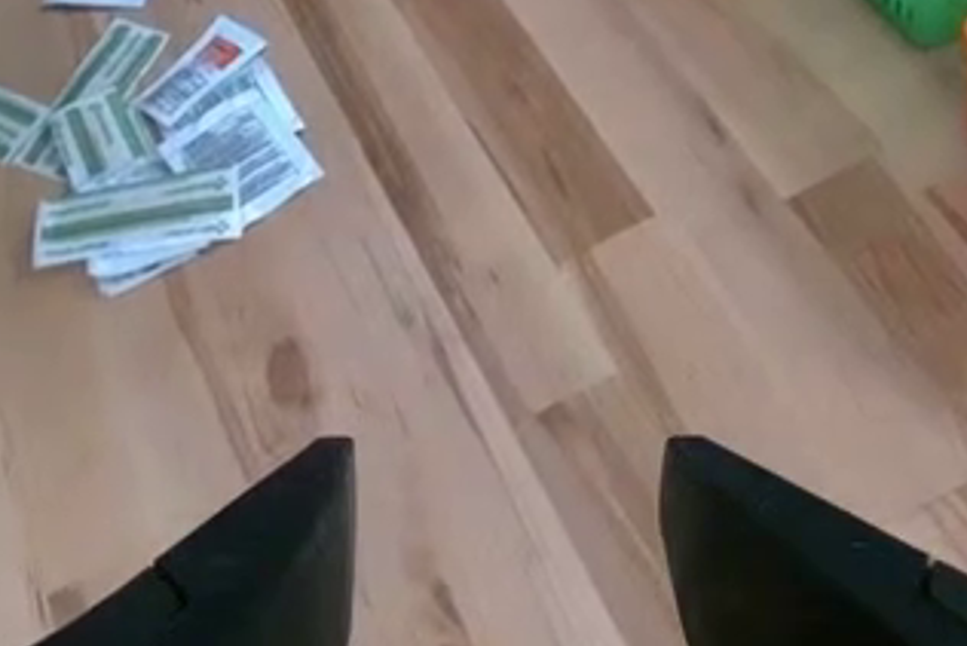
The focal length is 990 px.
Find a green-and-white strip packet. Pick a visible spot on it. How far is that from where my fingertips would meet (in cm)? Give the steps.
Where the fingertips would meet: at (522, 473), depth ≈ 10.9 cm
Green-and-white strip packet: at (182, 209), depth ≈ 41.4 cm
Forward = object depth − fingertip depth = 41.4 − 10.9 = 30.5 cm
Right of the fingertips ≈ -11.3 cm
Down from the fingertips ≈ -5.8 cm
Total distance = √(forward² + right² + down²) = √(30.5² + (-11.3)² + (-5.8)²) = 33.0 cm
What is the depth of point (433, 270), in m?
0.387
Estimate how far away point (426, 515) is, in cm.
34.4
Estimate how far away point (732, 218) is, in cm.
37.4
